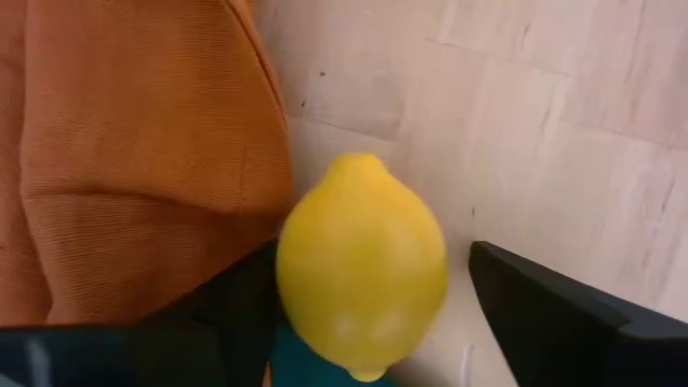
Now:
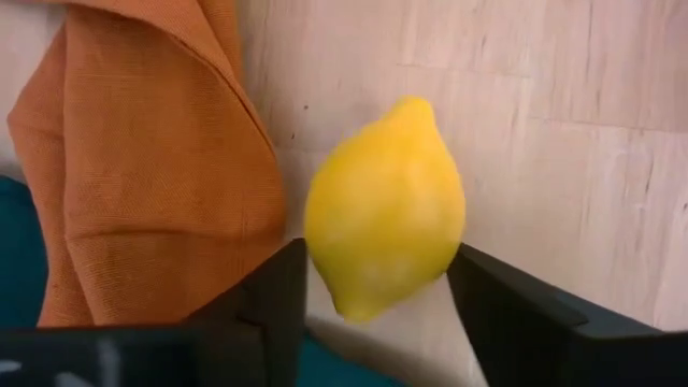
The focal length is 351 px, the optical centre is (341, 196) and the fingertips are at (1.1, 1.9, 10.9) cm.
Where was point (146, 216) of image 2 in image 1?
[124, 177]
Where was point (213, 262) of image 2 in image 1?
[202, 239]
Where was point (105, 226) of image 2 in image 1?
[73, 183]
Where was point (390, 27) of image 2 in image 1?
out of view
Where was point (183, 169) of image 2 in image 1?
[174, 126]
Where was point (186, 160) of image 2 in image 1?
[179, 116]
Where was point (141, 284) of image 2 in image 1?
[113, 257]
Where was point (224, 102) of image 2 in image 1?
[235, 52]
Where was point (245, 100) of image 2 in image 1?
[263, 54]
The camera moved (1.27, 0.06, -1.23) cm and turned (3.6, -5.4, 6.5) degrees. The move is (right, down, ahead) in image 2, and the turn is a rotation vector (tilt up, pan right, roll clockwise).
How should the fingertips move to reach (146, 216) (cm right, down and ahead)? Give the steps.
In image 1: (124, 177)
Lens distortion: small
Corrected for the turn = (124, 177) rotated by (-3.6, 5.4, -6.5) degrees = (168, 221)
Parallax in x = 168 - 146 = 22 px
Pixels from centre = 168 - 341 = -173 px
Depth = (focal length * move right - pixels from centre * move ahead) / parallax = (351 * 1.27 - (-173) * (-1.23)) / 22 = (445.77 - 212.79) / 22 = 232.98 / 22 = 10.6 cm
Right of the camera = (x - centre x) * depth / focal length = (146 - 341) * 10.6 / 351 = -5.9 cm
Down from the camera = (y - centre y) * depth / focal length = (216 - 196) * 10.6 / 351 = 0.6 cm
From the fingertips = (right, down, depth) - fingertips = (-5.9, 0.6, 10.6) - (1.1, 1.9, 10.9) = (-7.0, -1.3, -0.3) cm
Between the fingers? no
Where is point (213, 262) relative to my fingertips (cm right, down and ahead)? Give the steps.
In image 1: (202, 239)
Lens distortion: small
Corrected for the turn = (202, 239) rotated by (-3.6, 5.4, -6.5) degrees = (244, 273)
Parallax in x = 244 - 213 = 31 px
Pixels from centre = 244 - 341 = -97 px
Depth = (focal length * move right - pixels from centre * move ahead) / parallax = (351 * 1.27 - (-97) * (-1.23)) / 31 = (445.77 - 119.31) / 31 = 326.46 / 31 = 10.5 cm
Right of the camera = (x - centre x) * depth / focal length = (213 - 341) * 10.5 / 351 = -3.8 cm
Down from the camera = (y - centre y) * depth / focal length = (262 - 196) * 10.5 / 351 = 2.0 cm
From the fingertips = (right, down, depth) - fingertips = (-3.8, 2.0, 10.5) - (1.1, 1.9, 10.9) = (-4.9, 0.1, -0.4) cm
Between the fingers? maybe
